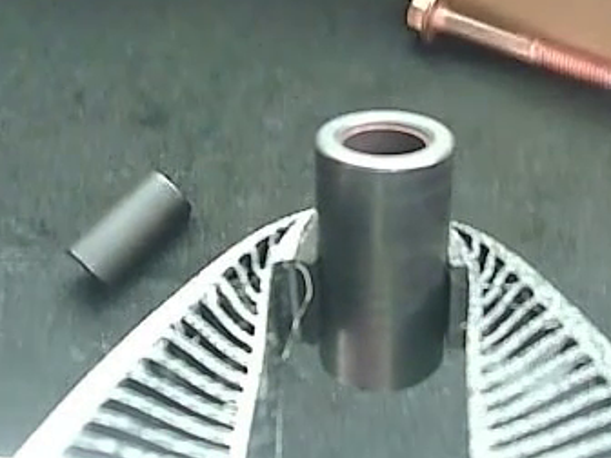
1. Give me the width of the dark sleeve at <384, 244>, please. [centimetres]
1.8 cm
2. Which one's nearer, the dark sleeve at <384, 244> or the spare sleeve at <128, 228>?
the dark sleeve
3. Would you mind estimating how wide the spare sleeve at <128, 228> is? [centimetres]
2.0 cm
4. Actual length of the spare sleeve at <128, 228>, please. [centimetres]
3.7 cm
